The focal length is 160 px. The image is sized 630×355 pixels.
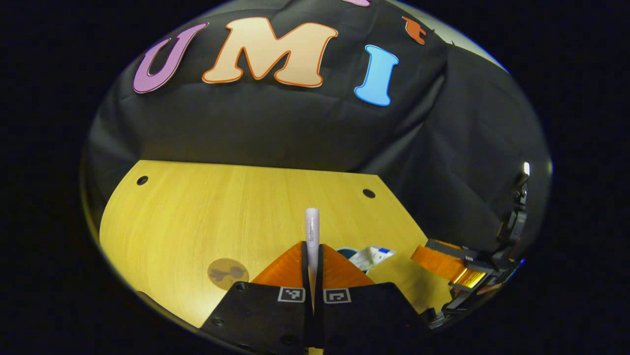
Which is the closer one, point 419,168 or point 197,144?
point 197,144

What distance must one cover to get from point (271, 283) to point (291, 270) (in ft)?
0.063

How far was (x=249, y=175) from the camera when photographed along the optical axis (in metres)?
0.539

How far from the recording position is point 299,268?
9.3 cm

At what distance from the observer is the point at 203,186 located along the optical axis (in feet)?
1.389

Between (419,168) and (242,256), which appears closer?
(242,256)

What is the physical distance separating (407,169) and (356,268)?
0.849m

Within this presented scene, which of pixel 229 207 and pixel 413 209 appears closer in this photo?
pixel 229 207

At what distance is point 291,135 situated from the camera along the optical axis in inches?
21.10

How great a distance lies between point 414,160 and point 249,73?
87.2cm

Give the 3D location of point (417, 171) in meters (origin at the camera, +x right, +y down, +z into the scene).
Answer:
(0.552, -0.051, 0.716)

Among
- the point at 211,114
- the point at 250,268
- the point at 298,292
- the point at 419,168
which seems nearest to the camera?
the point at 298,292

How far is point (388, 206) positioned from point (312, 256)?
0.537 m

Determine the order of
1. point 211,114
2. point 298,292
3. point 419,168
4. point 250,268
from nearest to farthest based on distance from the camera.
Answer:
point 298,292
point 250,268
point 211,114
point 419,168

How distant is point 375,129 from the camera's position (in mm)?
612

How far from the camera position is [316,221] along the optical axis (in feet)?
0.434

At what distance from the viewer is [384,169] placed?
78.4 cm

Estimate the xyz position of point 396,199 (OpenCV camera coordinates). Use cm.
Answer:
(36.8, 9.8, 63.2)

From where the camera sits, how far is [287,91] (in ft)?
1.367

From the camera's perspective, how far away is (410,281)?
0.277m

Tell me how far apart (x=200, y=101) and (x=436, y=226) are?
1.202 metres

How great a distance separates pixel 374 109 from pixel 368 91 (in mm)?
93

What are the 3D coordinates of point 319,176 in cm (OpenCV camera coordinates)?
(2.3, -1.8, 65.0)
